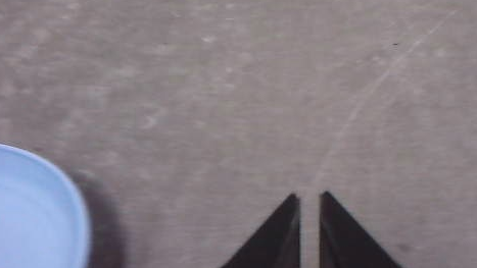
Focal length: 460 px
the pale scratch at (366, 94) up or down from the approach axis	Down
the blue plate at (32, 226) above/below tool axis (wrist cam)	83mm down
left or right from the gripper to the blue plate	Left
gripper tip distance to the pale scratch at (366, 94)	270mm
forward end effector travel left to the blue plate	104mm
